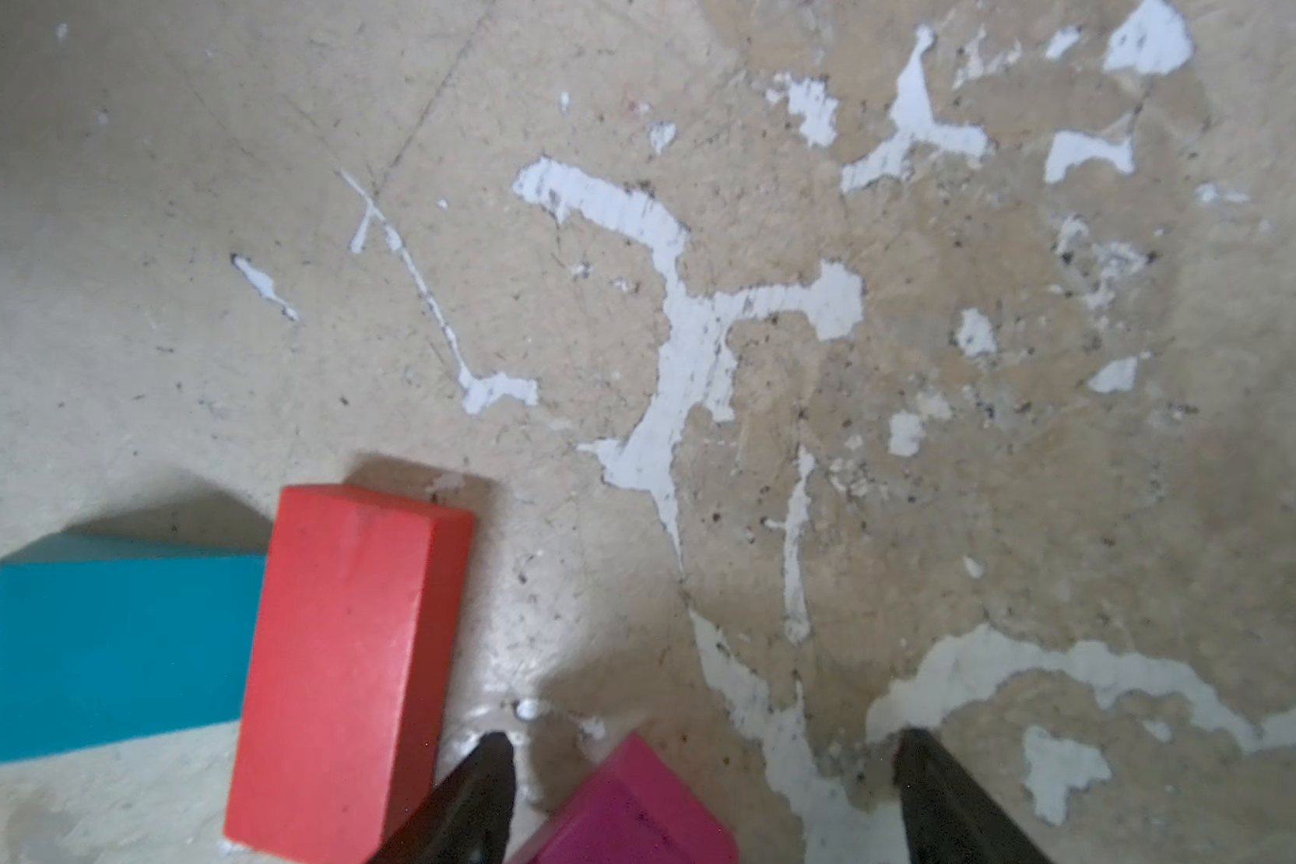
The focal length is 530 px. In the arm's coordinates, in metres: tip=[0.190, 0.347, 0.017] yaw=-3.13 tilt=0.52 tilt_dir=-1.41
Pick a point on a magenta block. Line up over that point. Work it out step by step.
Magenta block: at (626, 849)
Going straight down, the gripper lands at: (699, 745)
Offset right in the image ≈ -0.010 m
Offset up in the image ≈ -0.008 m
Image right, in the arm's axes = (cos(yaw), sin(yaw)) = (cos(-3.13), sin(-3.13)) = (-1.000, -0.012)
Image up, in the arm's axes = (-sin(yaw), cos(yaw)) = (0.012, -1.000)
Move = offset right × image right + offset up × image up = -0.010 × (-1.000, -0.012) + (-0.008) × (0.012, -1.000) = (0.010, 0.008) m
New position = tip + move = (0.190, 0.347) + (0.010, 0.008) = (0.200, 0.355) m
Distance to move = √(0.010² + 0.008²) = 0.013 m
Lined up before moving (within 0.02 m)? 0.013 < 0.02, so yes
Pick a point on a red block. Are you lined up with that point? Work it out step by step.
Red block: at (344, 670)
Going straight down, the gripper lands at: (699, 745)
Offset right in the image ≈ -0.060 m
Offset up in the image ≈ 0.017 m
Image right, in the arm's axes = (cos(yaw), sin(yaw)) = (cos(-3.13), sin(-3.13)) = (-1.000, -0.012)
Image up, in the arm's axes = (-sin(yaw), cos(yaw)) = (0.012, -1.000)
Move = offset right × image right + offset up × image up = -0.060 × (-1.000, -0.012) + 0.017 × (0.012, -1.000) = (0.060, -0.016) m
New position = tip + move = (0.190, 0.347) + (0.060, -0.016) = (0.250, 0.331) m
Distance to move = √(0.060² + (-0.016)²) = 0.062 m
Lined up (within 0.02 m)? 0.062 ≥ 0.02, so no
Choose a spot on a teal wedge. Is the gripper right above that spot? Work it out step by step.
Teal wedge: at (118, 647)
Going straight down, the gripper lands at: (699, 745)
Offset right in the image ≈ -0.099 m
Offset up in the image ≈ 0.021 m
Image right, in the arm's axes = (cos(yaw), sin(yaw)) = (cos(-3.13), sin(-3.13)) = (-1.000, -0.012)
Image up, in the arm's axes = (-sin(yaw), cos(yaw)) = (0.012, -1.000)
Move = offset right × image right + offset up × image up = -0.099 × (-1.000, -0.012) + 0.021 × (0.012, -1.000) = (0.099, -0.020) m
New position = tip + move = (0.190, 0.347) + (0.099, -0.020) = (0.289, 0.327) m
Distance to move = √(0.099² + (-0.020)²) = 0.101 m
Lined up (within 0.02 m)? 0.101 ≥ 0.02, so no
